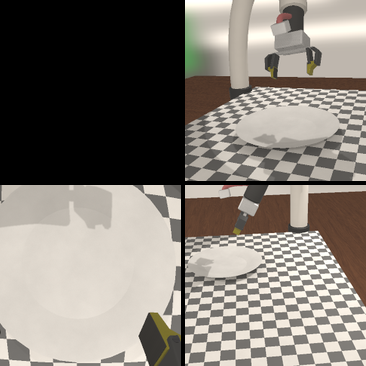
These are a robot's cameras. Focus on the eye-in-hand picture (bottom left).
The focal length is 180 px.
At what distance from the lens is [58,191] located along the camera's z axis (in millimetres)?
208

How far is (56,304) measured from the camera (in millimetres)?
214

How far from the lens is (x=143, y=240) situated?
215 mm

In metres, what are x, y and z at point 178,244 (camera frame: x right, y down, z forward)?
(0.120, -0.045, 0.228)

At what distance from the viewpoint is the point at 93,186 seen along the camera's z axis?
0.685 ft

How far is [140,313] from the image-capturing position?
21.0cm

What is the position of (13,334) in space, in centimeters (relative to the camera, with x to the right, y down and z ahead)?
(-9.2, 7.1, 19.5)

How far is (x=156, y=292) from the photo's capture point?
0.21 m

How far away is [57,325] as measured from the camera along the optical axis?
21.0 centimetres

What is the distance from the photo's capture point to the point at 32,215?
20.9 centimetres

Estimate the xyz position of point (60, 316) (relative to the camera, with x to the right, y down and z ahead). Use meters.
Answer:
(-0.036, 0.050, 0.213)

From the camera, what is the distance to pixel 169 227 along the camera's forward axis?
0.23 meters
